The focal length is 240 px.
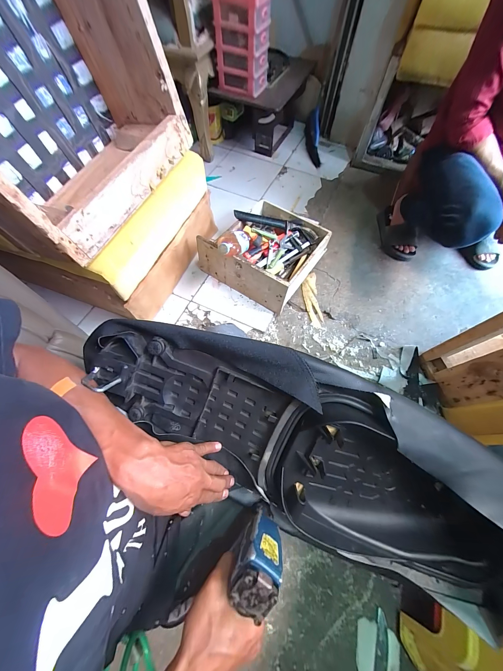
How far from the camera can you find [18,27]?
47.4 centimetres

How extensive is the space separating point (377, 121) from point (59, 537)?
1.71 meters

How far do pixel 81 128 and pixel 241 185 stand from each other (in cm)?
65.8

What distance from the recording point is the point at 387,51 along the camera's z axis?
39.22 inches

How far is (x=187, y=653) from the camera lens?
0.24m

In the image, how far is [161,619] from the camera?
37.8 cm

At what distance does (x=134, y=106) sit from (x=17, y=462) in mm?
854

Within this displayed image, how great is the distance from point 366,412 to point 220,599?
0.911ft

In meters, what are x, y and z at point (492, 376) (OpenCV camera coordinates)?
(0.570, 0.098, 0.567)

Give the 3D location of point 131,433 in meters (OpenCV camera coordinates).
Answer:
(-0.150, 0.123, 0.300)

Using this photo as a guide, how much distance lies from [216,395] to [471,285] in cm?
113.2

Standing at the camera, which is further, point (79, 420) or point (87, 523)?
point (79, 420)

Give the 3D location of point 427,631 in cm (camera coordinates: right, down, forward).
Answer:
(33.9, 56.9, 46.1)

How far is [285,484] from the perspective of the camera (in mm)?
367

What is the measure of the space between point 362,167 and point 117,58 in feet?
3.83

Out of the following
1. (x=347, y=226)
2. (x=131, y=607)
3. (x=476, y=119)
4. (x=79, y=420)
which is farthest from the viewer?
(x=347, y=226)

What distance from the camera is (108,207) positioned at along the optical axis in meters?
0.53

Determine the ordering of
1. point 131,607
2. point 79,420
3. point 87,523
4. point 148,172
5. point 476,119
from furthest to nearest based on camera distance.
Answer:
point 476,119 > point 148,172 > point 131,607 > point 79,420 > point 87,523

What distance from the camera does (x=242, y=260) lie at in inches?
29.72

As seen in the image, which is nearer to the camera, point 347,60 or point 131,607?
point 131,607

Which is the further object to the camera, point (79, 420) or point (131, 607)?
point (131, 607)

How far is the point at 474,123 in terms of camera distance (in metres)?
0.69

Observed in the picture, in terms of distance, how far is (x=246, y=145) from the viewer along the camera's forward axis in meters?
1.20
